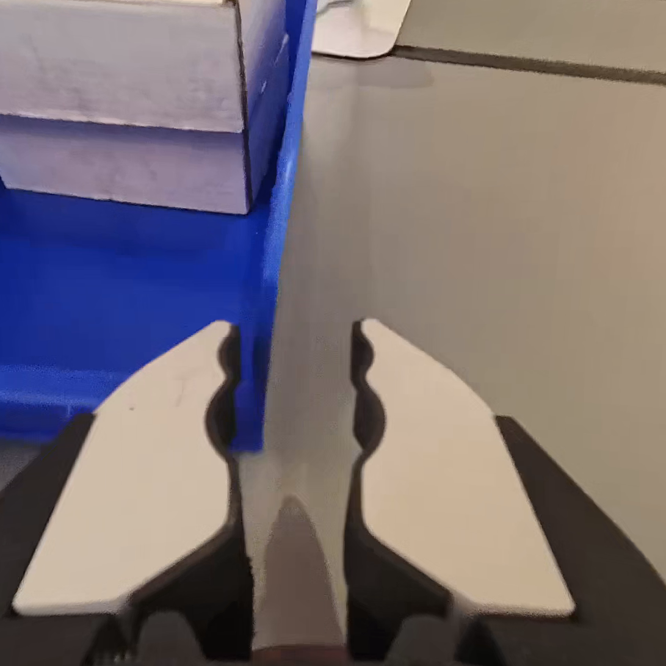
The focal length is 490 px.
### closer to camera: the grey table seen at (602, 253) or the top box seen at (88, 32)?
The top box sits closer.

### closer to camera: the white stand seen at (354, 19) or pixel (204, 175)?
Pixel (204, 175) sits closer.

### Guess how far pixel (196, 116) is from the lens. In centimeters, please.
That's 23.4 cm.

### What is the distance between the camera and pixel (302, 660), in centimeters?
Depth: 15.5 cm.

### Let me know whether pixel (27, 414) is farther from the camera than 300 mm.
No.

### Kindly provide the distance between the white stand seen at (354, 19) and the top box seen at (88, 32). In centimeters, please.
The distance is about 31.7 cm.

